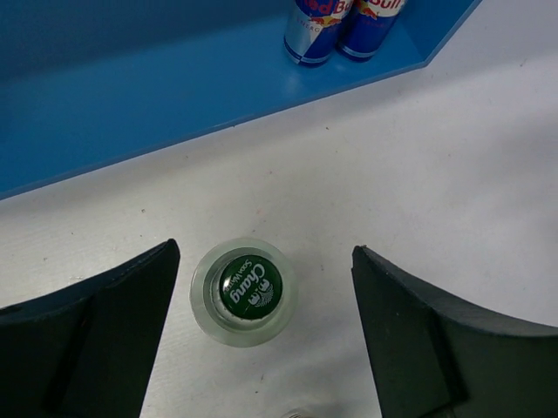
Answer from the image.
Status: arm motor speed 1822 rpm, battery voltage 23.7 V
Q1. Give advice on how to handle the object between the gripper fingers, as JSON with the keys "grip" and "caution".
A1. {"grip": "close both fingers evenly around its sides", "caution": "keep it upright and avoid squeezing too hard, as it may be glass"}

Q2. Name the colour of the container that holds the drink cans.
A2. The container is blue.

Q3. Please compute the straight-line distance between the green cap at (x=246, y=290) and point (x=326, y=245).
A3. ~194 mm.

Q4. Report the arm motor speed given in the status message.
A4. The arm motor speed is 1822 rpm.

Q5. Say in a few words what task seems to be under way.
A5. Picking up a bottle

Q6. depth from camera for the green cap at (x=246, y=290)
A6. ~141 mm.

